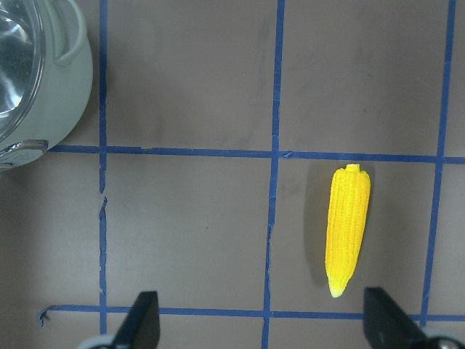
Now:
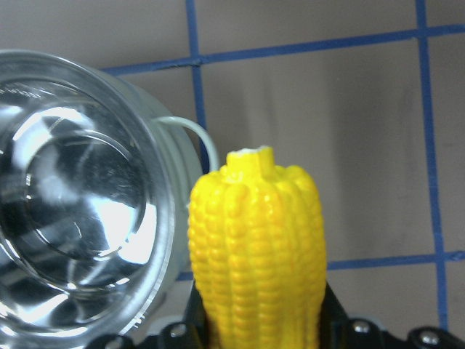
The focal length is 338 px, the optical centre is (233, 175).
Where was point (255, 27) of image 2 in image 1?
out of view
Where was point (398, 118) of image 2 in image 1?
[256, 42]
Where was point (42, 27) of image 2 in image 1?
out of view
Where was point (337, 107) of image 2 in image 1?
[212, 26]
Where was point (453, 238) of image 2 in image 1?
[286, 141]
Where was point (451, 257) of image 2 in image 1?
[283, 154]
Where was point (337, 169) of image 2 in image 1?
[206, 76]
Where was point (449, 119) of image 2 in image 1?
[293, 49]
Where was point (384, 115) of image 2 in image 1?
[246, 38]
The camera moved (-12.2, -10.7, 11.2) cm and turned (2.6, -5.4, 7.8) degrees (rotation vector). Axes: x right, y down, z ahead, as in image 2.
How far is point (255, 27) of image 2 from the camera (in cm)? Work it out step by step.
Match in image 1: out of view, so can't triangulate
Depth by eye ~ 36.1 cm
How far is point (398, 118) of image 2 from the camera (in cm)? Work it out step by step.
Match in image 1: (256, 42)
Lens distortion: small
Without the rotation = (256, 42) rotated by (-2.6, 5.4, -7.8) degrees = (270, 54)
Shift in x = 270 - 398 = -128 px
Pixels from centre = 270 - 233 = 37 px
Depth = (focal length * move right - pixels from centre * move ahead) / shift = (338 * (-12.2) - 37 * 11.2) / (-128) = (-4123.6 - 414.4) / (-128) = -4538 / (-128) = 35.5 cm
